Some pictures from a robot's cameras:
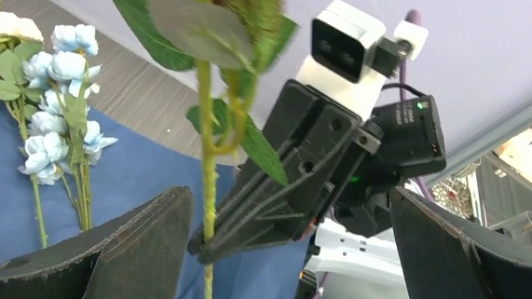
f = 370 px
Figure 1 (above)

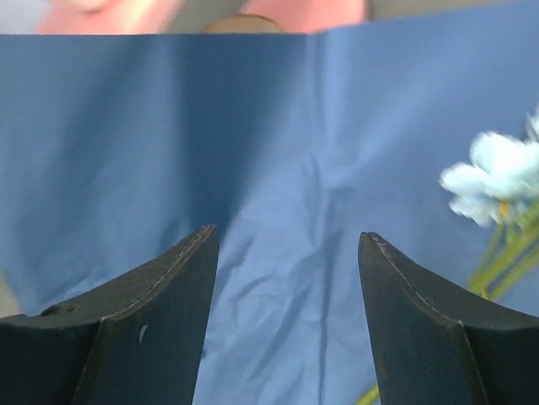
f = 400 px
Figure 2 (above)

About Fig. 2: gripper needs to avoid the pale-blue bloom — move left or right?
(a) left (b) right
a
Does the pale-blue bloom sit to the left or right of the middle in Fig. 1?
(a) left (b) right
a
